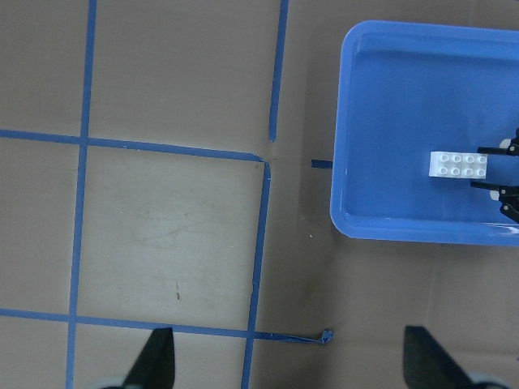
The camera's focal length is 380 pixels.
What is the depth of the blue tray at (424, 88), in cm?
46.3
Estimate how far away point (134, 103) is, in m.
0.485
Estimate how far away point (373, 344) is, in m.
0.516
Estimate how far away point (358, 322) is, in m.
0.513
